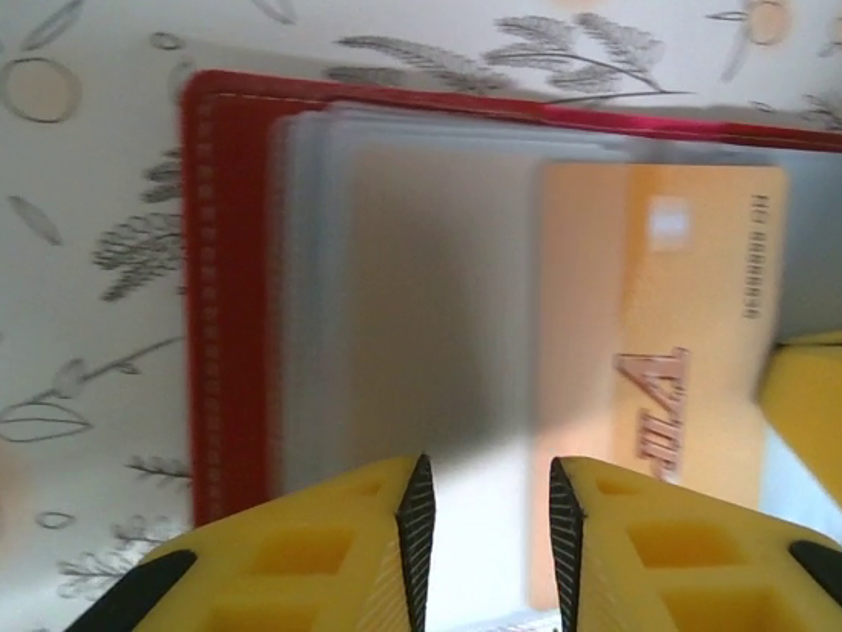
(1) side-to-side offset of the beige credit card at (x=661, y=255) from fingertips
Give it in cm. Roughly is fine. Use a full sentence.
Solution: Relative to the jaws, the side-to-side position of the beige credit card at (x=661, y=255) is 3 centimeters to the right.
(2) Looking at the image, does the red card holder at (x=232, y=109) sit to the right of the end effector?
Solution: nope
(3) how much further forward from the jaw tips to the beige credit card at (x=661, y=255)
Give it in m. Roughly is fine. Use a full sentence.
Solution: Along the tool axis, the beige credit card at (x=661, y=255) sits beyond the tool tip by 0.03 meters.
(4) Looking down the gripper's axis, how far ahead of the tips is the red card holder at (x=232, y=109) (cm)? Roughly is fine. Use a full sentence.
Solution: Looking down the gripper's axis, the fingertips are behind the red card holder at (x=232, y=109) by 2 centimeters.
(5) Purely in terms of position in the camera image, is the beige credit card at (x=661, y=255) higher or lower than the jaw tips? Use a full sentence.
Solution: In the camera image, the beige credit card at (x=661, y=255) appears higher than the jaw tips.
